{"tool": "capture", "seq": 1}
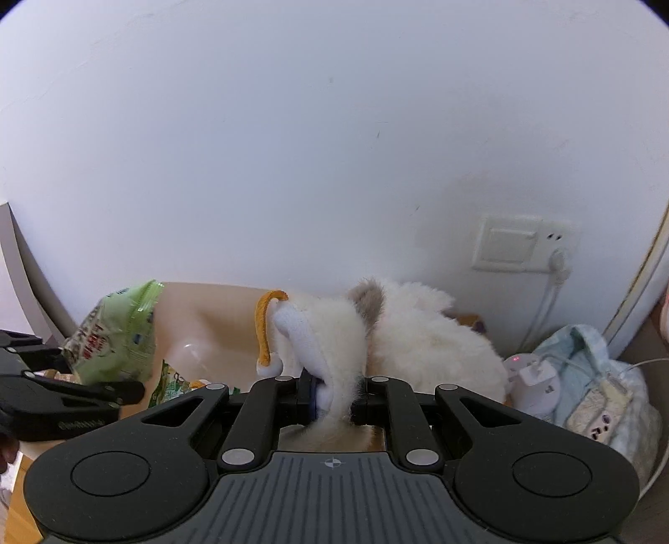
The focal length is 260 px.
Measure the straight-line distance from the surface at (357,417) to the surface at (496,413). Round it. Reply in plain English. The vector from the surface at (357,417) to the surface at (496,413) has a length of 5 centimetres.
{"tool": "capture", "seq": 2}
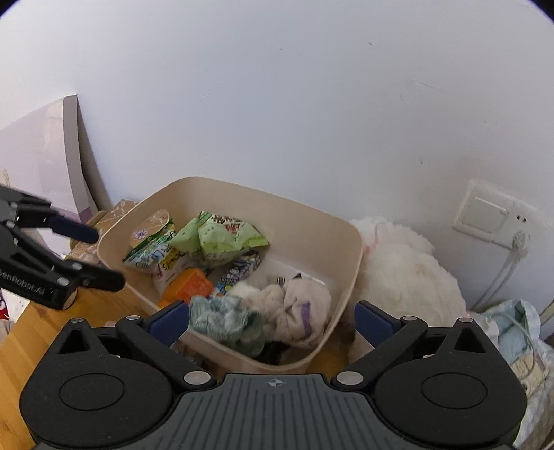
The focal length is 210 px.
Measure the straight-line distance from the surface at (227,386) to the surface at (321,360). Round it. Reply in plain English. In the real scene, the surface at (227,386) and the surface at (321,360) are separated by 21 centimetres, point to point.
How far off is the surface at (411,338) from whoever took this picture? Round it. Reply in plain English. Relative to the camera, the surface at (411,338) sits at a depth of 6 centimetres.
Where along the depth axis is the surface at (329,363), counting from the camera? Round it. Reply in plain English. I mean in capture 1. The surface at (329,363) lies at roughly 10 centimetres from the camera.
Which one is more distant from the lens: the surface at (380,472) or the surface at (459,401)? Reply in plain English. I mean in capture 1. From the camera's viewpoint, the farther of the surface at (380,472) and the surface at (459,401) is the surface at (459,401).
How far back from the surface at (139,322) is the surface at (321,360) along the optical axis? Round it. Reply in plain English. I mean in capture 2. Taking the surface at (139,322) as the reference, the surface at (321,360) is farther away by 14 centimetres.
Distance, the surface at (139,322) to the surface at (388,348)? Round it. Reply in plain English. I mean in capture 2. The 3D distance between the surface at (139,322) and the surface at (388,348) comes to 10 centimetres.
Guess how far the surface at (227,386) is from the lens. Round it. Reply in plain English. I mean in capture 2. The picture puts the surface at (227,386) at a depth of 5 centimetres.
